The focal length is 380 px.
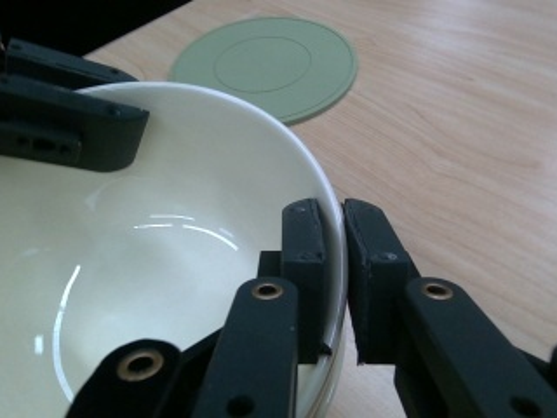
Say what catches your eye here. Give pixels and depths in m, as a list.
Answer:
- cream bowl (107, 262): 0.143 m
- flat round green mat (267, 65): 0.321 m

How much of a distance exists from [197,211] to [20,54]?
7.3 cm

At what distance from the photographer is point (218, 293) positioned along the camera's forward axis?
0.143 meters

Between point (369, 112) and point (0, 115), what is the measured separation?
0.231 metres

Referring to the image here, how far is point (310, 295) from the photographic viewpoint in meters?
0.074

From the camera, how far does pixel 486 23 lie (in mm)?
337

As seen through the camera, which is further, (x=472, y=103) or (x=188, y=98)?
(x=472, y=103)

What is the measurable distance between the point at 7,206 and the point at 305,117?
20.3cm

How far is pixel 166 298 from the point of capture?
0.143m

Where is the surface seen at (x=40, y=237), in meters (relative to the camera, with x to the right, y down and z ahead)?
(-0.079, 0.010, 0.129)

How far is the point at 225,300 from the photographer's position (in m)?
0.142

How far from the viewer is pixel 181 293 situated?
0.473ft

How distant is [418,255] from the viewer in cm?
20.7

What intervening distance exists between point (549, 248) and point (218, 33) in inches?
12.64

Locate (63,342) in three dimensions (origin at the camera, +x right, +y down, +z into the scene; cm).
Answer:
(-7.2, 4.5, 13.0)

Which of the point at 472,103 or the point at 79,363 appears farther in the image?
the point at 472,103

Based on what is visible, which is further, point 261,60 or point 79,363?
point 261,60

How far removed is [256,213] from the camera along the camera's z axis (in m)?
0.132
